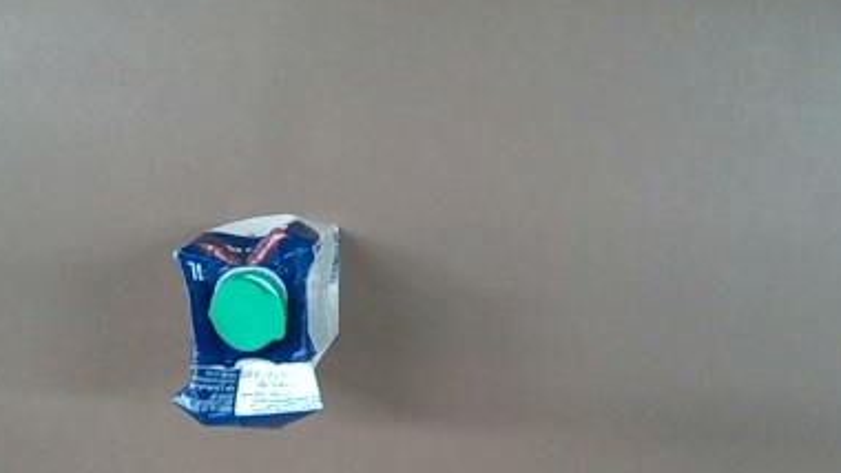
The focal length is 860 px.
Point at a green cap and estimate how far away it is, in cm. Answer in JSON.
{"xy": [248, 295], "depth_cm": 34.6}
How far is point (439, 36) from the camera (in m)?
0.516
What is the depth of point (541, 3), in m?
0.510
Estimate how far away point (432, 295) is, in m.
0.545
